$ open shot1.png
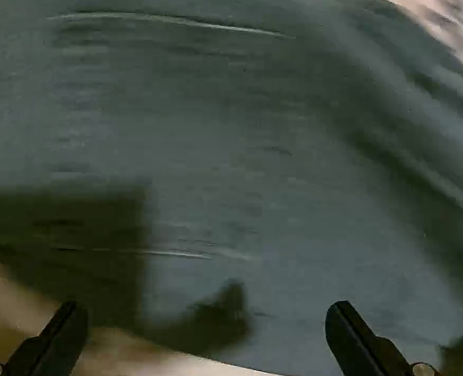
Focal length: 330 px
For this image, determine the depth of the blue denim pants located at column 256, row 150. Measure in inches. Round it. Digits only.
7
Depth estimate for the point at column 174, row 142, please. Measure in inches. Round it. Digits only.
7
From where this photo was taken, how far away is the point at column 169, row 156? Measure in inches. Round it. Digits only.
7
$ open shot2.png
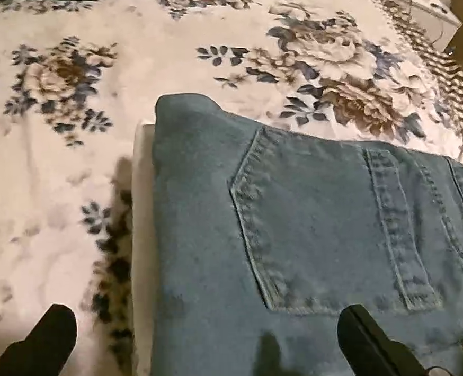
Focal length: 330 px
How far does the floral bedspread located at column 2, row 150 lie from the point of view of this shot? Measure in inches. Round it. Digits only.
14
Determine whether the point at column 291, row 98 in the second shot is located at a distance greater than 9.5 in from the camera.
Yes
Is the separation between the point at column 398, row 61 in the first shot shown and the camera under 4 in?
No
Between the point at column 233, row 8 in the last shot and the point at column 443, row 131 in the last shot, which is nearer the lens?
point at column 443, row 131 in the last shot
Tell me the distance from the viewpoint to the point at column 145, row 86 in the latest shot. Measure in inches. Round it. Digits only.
19
